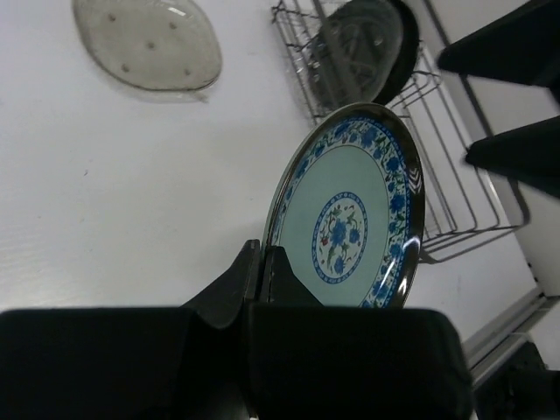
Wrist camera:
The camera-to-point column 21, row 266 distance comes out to 24.8 centimeters.
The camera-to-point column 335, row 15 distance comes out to 44.2 centimeters.
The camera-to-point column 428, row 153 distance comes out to 57.4 centimeters.
